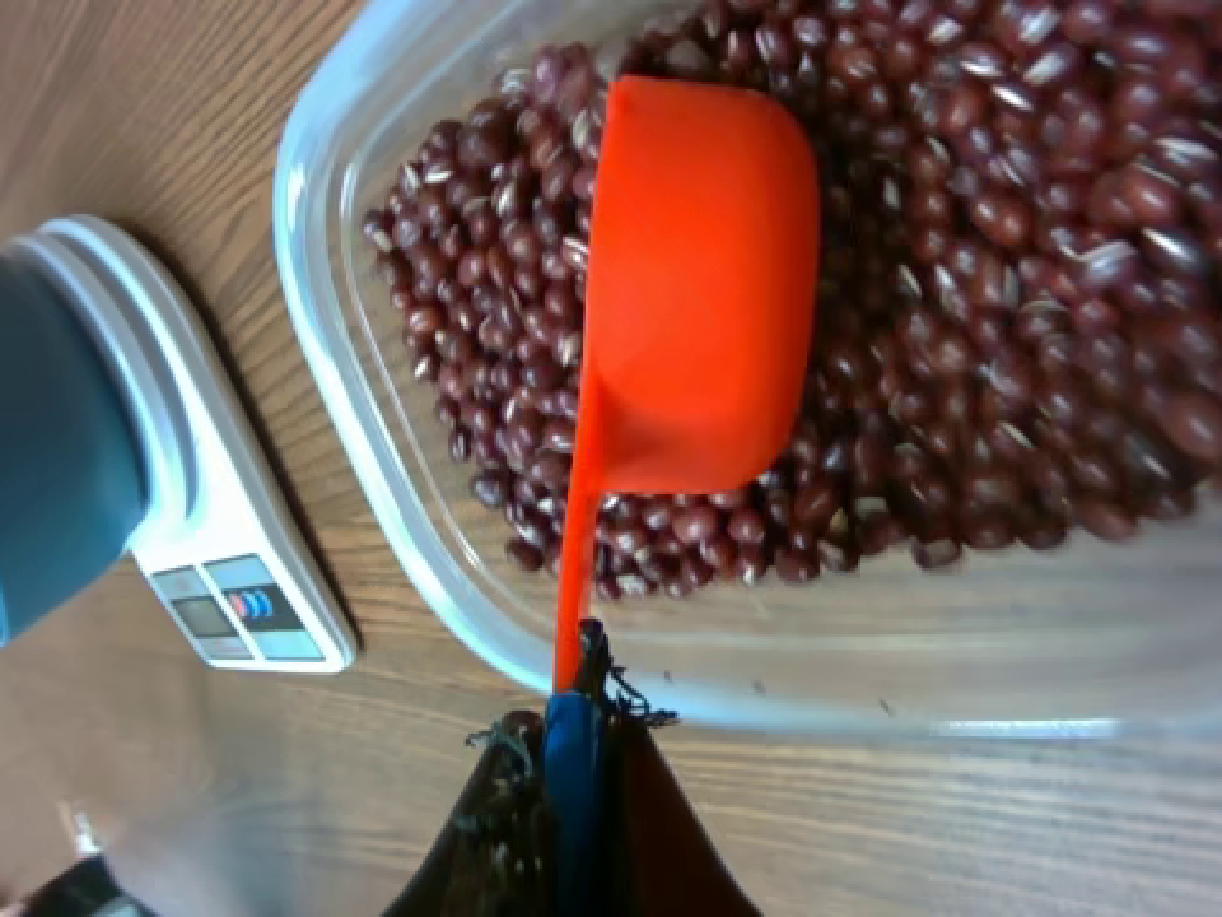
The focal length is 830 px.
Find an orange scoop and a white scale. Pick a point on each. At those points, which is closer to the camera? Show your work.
Orange scoop: at (701, 271), depth ~ 10.3 cm
White scale: at (222, 551), depth ~ 35.5 cm
Comparison: 10.3 < 35.5
Closer to the camera: orange scoop
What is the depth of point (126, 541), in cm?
33.7
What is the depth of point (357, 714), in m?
0.38
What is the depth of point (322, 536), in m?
0.34
